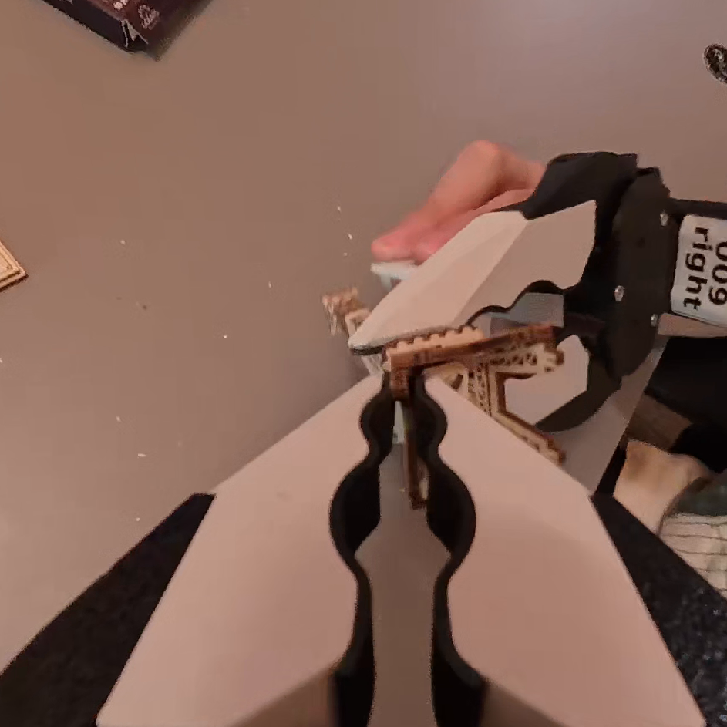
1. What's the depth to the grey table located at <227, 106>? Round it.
The depth is 14 inches.
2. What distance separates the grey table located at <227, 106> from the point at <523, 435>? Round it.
Around 11 inches.
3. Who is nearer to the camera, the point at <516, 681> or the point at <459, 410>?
The point at <516, 681>, by the look of it.
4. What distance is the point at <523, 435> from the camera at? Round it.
About 6 inches from the camera.
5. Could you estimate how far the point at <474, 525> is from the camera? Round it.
I'd say 3 inches.
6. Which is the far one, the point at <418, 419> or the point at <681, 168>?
My answer is the point at <681, 168>.
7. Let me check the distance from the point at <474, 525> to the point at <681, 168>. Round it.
Around 18 inches, point to point.
